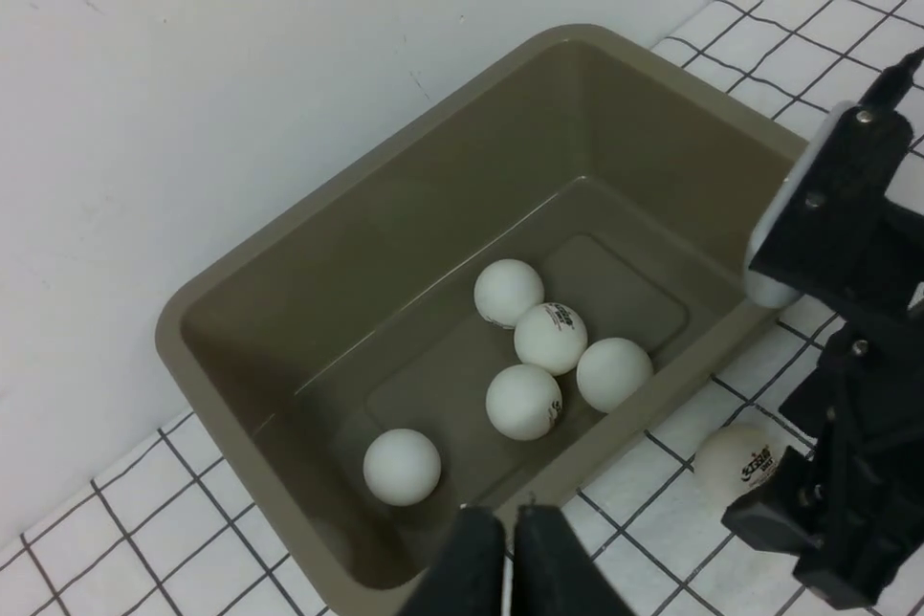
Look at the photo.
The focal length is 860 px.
For a two-finger grasp, how wide is the ball @ column 524, row 390 in m? Round it.
0.04 m
How much distance separates the camera from the ball @ column 524, row 390 in m? Round it.
0.43 m
